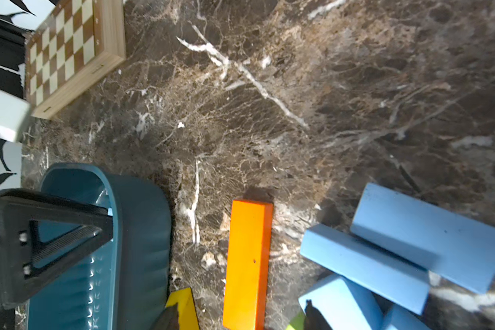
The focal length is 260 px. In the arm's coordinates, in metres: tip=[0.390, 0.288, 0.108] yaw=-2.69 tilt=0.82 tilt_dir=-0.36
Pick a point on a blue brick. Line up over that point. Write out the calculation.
Blue brick: pixel (377, 270)
Where the gripper would land: (323, 262)
Gap right in the image ≈ 0.035 m
Gap up in the image ≈ 0.006 m, ignoring height (the point only appears below the landing spot because of the viewpoint)
Image right, in the arm's axes = (cos(yaw), sin(yaw)) = (cos(-2.69), sin(-2.69)) = (-0.900, -0.436)
Image up, in the arm's axes = (-sin(yaw), cos(yaw)) = (0.436, -0.900)
Move = gap right × image right + gap up × image up = 0.035 × (-0.900, -0.436) + 0.006 × (0.436, -0.900) = (-0.029, -0.021) m
Goal = tip + move = (0.390, 0.288) + (-0.029, -0.021) = (0.361, 0.267) m
Length of the move = √((-0.029)² + (-0.021)²) = 0.036 m
Already lined up (within 0.02 m)? 0.036 ≥ 0.02, so no
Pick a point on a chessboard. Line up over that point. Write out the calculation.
Chessboard: pixel (75, 46)
Where the gripper would land: (323, 262)
Gap right in the image ≈ -0.296 m
Gap up in the image ≈ 0.216 m
Image right, in the arm's axes = (cos(yaw), sin(yaw)) = (cos(-2.69), sin(-2.69)) = (-0.900, -0.436)
Image up, in the arm's axes = (-sin(yaw), cos(yaw)) = (0.436, -0.900)
Move = gap right × image right + gap up × image up = -0.296 × (-0.900, -0.436) + 0.216 × (0.436, -0.900) = (0.361, -0.065) m
Goal = tip + move = (0.390, 0.288) + (0.361, -0.065) = (0.751, 0.223) m
Length of the move = √(0.361² + (-0.065)²) = 0.367 m
Already lined up (within 0.02 m)? 0.367 ≥ 0.02, so no
